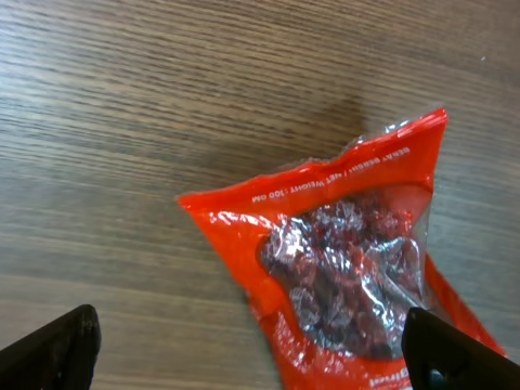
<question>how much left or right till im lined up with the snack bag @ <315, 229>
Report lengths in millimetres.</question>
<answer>25 millimetres right</answer>
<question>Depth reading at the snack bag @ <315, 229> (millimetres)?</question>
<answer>about 139 millimetres</answer>
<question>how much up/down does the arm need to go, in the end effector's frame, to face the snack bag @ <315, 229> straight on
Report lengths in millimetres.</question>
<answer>1 millimetre up</answer>
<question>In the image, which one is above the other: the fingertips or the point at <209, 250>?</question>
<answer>the point at <209, 250></answer>
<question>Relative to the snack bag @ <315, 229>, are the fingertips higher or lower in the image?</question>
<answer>lower</answer>
